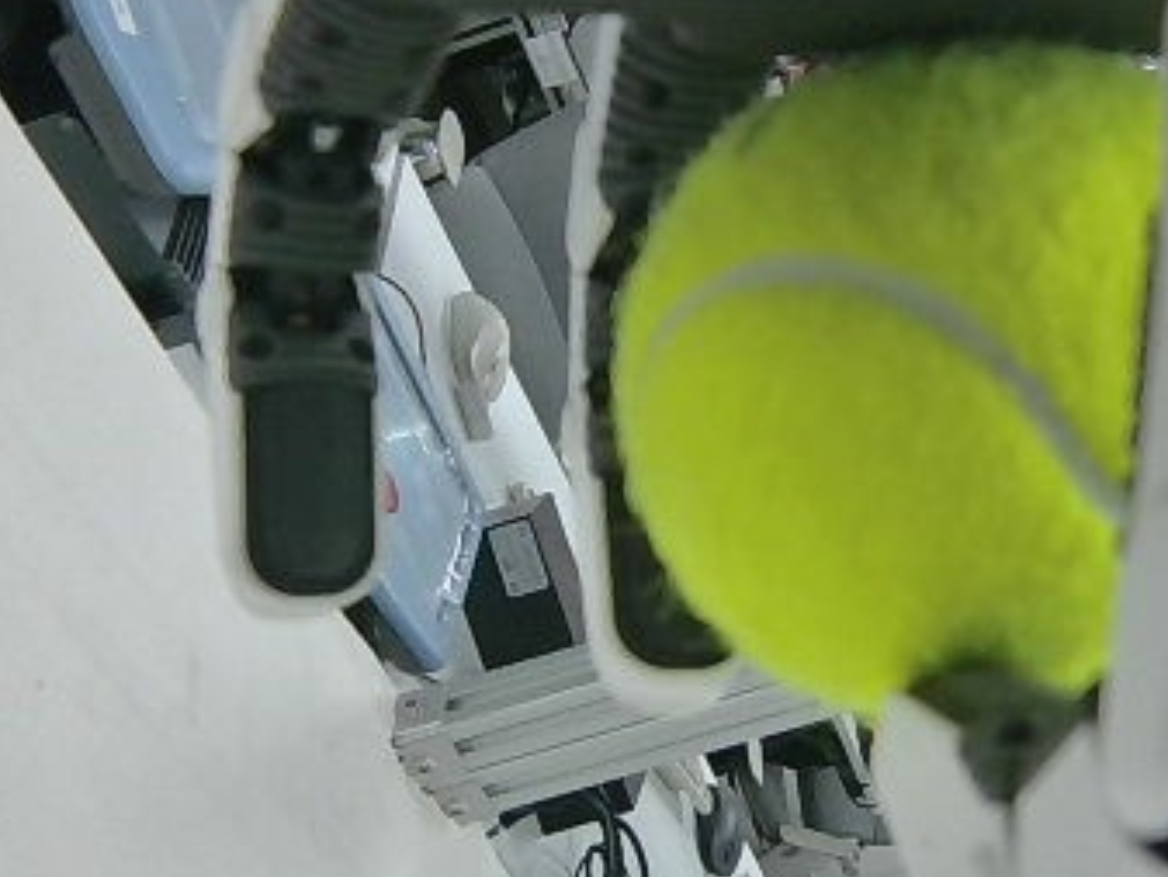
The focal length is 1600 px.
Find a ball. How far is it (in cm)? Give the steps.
Pixel: (916, 372)
Edges: (842, 706), (908, 54)
Size in pixels = √((908 - 842)² + (706 - 54)²) = 655 px
Real size ≈ 4.6 cm
Distance = focal length × real size / size in pixels = 1600 × 4.6 / 655 = 11.2 cm
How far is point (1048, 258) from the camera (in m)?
0.10
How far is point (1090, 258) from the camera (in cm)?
10.4
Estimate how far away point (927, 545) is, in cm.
10.7
